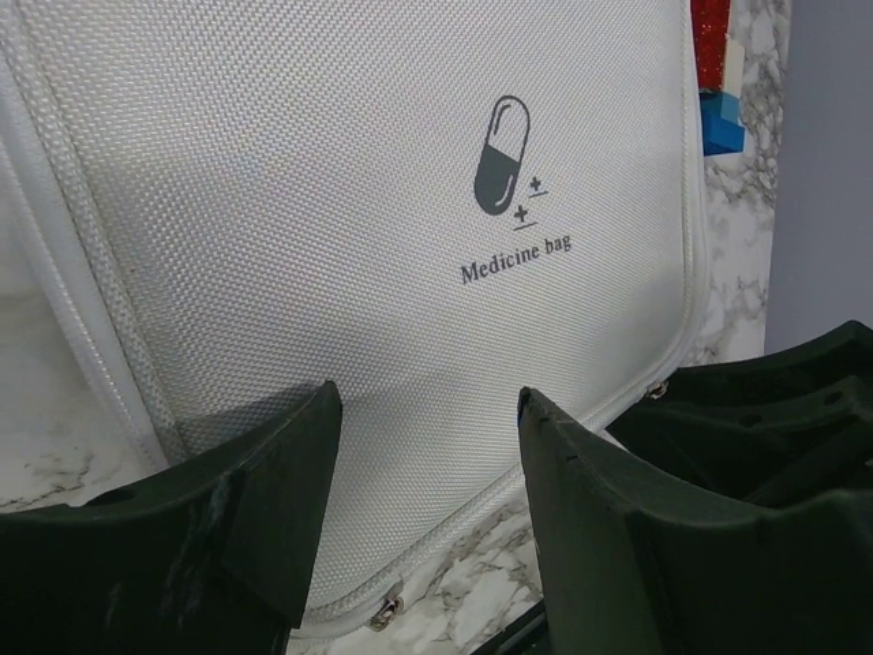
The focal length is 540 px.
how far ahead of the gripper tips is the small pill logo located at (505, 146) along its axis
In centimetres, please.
7.8
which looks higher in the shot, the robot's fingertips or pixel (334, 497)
the robot's fingertips
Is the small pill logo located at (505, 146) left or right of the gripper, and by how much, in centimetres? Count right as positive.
+2.8
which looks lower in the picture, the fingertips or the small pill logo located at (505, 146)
the fingertips
